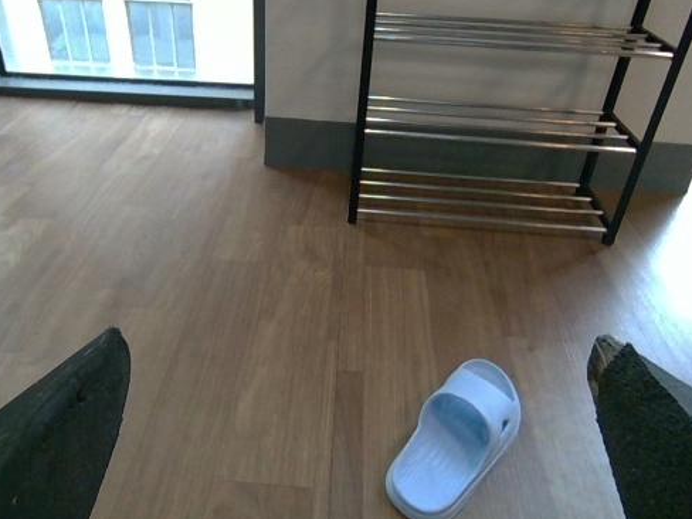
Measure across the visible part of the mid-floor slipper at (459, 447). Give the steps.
Physical size: about 9.4 cm
Edge pixels: (420, 416), (489, 471)
Size in the image = sqrt((489 - 420)^2 + (471 - 416)^2) = 88 px
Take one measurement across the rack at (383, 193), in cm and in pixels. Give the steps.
Physical size: about 49.4 cm
Edge pixels: (365, 37), (682, 64)
Size in the image = sqrt((682 - 365)^2 + (64 - 37)^2) = 318 px
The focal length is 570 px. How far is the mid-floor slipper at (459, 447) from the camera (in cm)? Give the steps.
Depth = focal length * physical size / size in the image = 570 * 9.4 / 88 = 60.9 cm
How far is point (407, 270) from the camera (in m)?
0.96
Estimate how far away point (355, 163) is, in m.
1.06
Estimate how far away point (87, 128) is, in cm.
148.5
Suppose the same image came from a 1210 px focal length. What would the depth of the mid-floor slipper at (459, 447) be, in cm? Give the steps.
Depth = focal length * physical size / size in the image = 1210 * 9.4 / 88 = 129.2 cm
